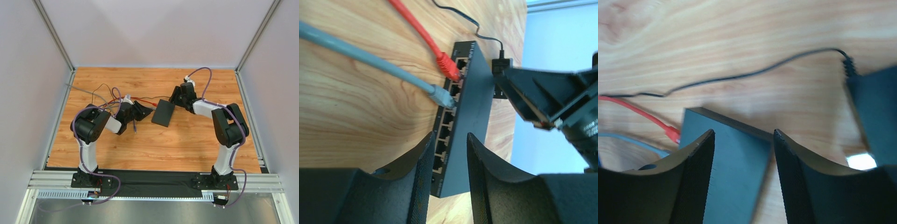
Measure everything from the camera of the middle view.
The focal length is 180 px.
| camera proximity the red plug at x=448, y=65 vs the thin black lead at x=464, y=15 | the red plug |
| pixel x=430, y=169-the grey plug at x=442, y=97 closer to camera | pixel x=430, y=169 |
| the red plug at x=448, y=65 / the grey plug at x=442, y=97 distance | 0.030 m |
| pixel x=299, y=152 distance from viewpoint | 0.083 m |
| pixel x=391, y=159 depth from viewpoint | 0.136 m |
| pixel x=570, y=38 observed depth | 0.611 m |
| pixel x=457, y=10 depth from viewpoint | 0.187 m |
